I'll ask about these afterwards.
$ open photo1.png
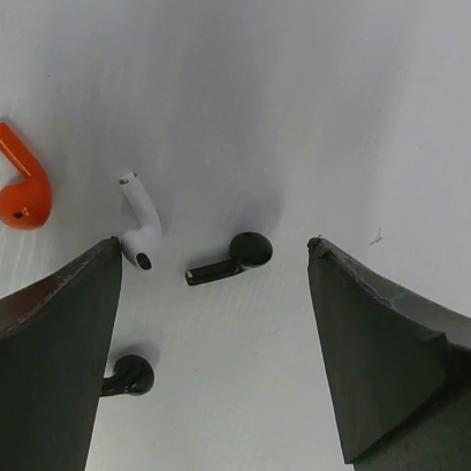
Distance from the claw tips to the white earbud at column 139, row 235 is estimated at 3 cm.
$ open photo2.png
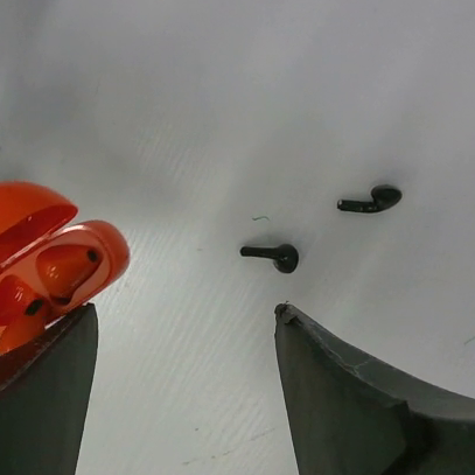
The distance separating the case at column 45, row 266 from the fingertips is 5 cm.
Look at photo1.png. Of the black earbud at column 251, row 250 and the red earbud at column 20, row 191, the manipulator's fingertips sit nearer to the black earbud.
